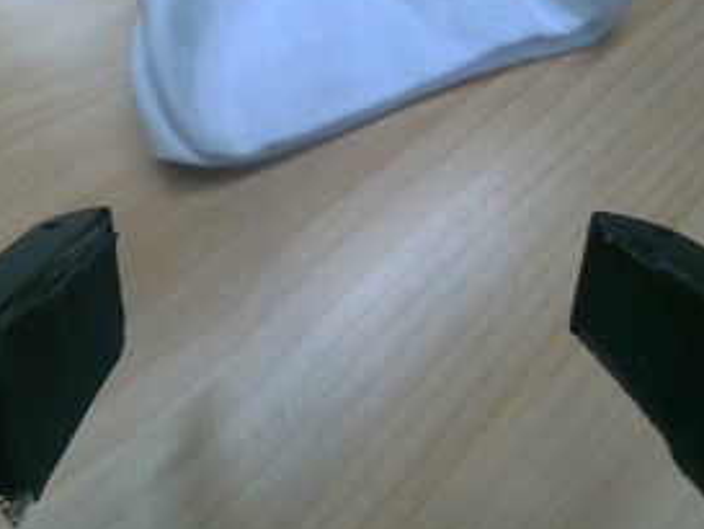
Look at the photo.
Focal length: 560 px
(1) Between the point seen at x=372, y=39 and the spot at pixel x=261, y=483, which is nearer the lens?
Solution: spot at pixel x=261, y=483
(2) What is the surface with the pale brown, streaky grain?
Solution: It is a light wooden surface, like a tabletop.
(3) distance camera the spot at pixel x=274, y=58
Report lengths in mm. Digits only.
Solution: 183
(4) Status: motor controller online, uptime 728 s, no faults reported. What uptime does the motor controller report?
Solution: The motor controller reports an uptime of 728 s.
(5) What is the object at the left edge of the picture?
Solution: A black gripper finger
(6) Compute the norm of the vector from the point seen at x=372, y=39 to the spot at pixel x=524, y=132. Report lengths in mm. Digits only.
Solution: 59
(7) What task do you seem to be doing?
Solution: Possibly picking up or handling folded fabric
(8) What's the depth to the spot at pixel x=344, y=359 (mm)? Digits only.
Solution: 145
